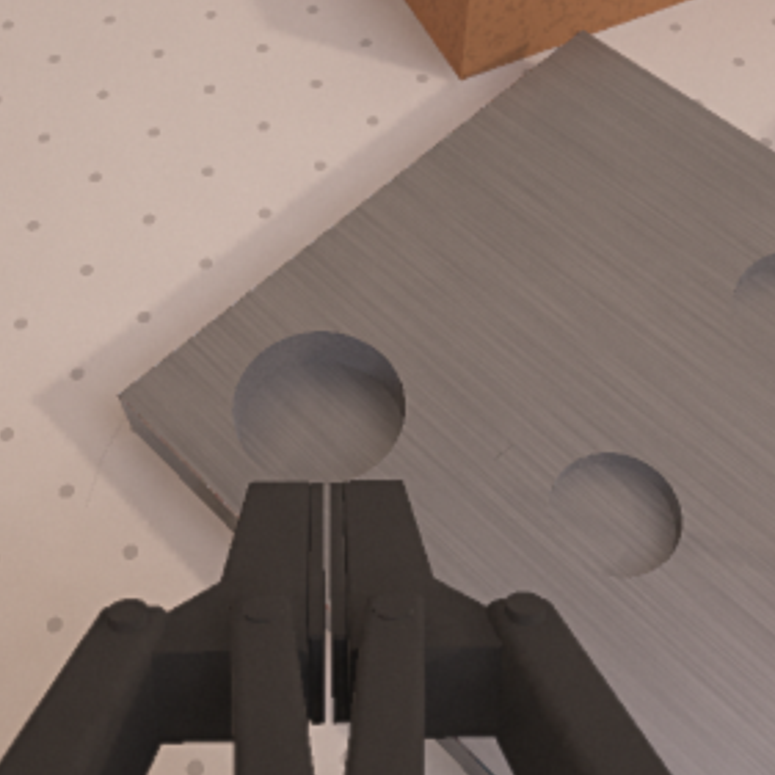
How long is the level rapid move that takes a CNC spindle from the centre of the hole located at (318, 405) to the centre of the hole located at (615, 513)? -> around 6.8 centimeters
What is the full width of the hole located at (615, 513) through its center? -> around 2.8 centimeters
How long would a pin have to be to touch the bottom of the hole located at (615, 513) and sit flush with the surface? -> around 0.6 centimeters
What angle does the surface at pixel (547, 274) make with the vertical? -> around 90°
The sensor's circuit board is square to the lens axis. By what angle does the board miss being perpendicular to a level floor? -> around 62°
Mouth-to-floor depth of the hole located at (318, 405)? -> around 1.5 centimeters
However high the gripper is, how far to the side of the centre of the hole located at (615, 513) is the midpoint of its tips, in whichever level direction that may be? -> around 6.4 centimeters
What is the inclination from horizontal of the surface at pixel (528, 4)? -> around 90°
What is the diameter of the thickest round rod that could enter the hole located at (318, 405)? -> around 3.9 centimeters
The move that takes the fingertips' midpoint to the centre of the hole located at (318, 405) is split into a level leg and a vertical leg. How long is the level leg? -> around 5.3 centimeters
